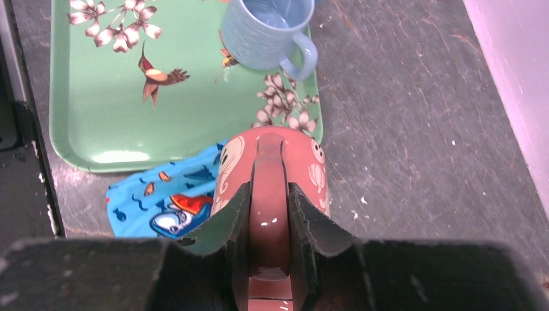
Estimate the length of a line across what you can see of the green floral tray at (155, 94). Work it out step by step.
Real size ≈ 30.6 cm
Opposite edges: (51, 86), (316, 86)
Apparent size = 316 − 51 = 265 px
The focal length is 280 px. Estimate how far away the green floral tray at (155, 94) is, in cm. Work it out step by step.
Depth = focal length × real size / apparent size = 280 × 30.6 / 265 = 32.3 cm
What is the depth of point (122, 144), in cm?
31.0
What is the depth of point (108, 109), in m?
0.313
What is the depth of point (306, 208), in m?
0.103
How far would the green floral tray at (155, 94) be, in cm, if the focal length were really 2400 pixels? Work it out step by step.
Depth = focal length × real size / apparent size = 2400 × 30.6 / 265 = 277.1 cm
